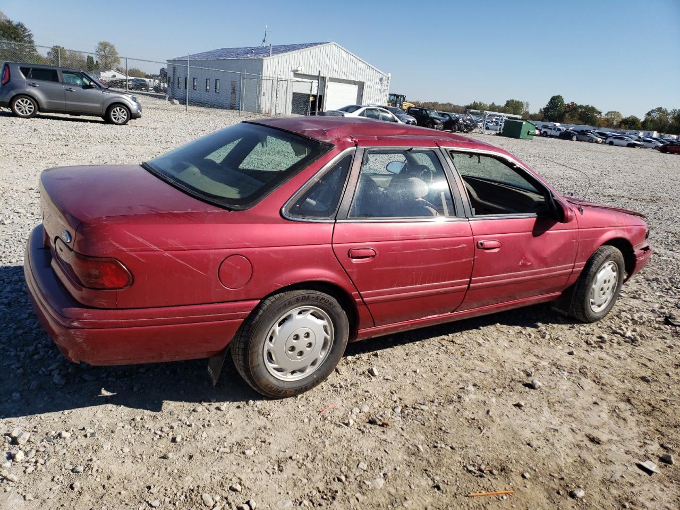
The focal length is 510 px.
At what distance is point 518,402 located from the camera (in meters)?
3.31

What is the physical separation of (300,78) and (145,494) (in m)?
40.9

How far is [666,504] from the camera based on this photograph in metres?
2.56

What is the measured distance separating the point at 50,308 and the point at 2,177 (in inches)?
238

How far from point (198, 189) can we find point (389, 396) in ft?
5.70

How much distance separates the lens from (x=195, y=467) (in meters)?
2.45

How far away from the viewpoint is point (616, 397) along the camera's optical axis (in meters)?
3.50

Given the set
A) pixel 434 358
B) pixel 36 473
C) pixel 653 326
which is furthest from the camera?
pixel 653 326

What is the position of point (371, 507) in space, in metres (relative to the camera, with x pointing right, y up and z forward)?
(0.15, -1.16, 2.33)

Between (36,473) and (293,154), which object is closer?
(36,473)

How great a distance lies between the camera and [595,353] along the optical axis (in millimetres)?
4160

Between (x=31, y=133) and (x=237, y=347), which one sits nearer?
(x=237, y=347)

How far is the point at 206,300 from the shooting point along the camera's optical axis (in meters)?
2.60

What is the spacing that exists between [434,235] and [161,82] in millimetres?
55550

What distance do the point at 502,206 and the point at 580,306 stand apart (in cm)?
115

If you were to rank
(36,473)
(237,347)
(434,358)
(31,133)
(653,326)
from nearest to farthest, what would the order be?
(36,473)
(237,347)
(434,358)
(653,326)
(31,133)

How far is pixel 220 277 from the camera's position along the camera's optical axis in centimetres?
260

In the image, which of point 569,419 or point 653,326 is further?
point 653,326

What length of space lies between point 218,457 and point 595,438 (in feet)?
7.15

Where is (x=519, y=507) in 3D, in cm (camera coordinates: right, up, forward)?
(86, -121, 244)

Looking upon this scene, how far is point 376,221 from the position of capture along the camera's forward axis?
3.14 m

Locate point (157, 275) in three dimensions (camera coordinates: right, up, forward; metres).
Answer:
(-0.89, -0.10, 2.46)

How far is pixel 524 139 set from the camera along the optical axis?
133 feet
